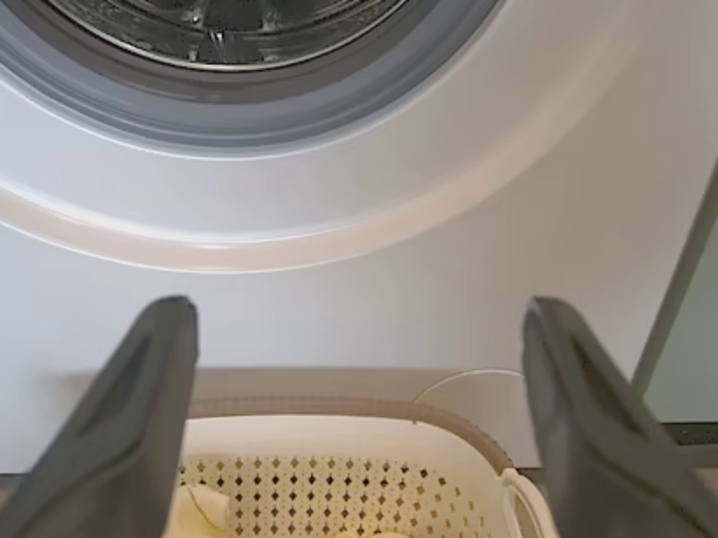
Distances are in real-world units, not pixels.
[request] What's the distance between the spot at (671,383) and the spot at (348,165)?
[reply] 30.5 cm.
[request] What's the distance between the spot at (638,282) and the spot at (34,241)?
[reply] 38.3 cm.
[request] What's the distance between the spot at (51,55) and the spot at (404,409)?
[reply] 30.9 cm.
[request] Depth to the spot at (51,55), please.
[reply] 45.8 cm.
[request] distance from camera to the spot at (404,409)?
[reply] 57.4 cm.
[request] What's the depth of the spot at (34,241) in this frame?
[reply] 51.3 cm.
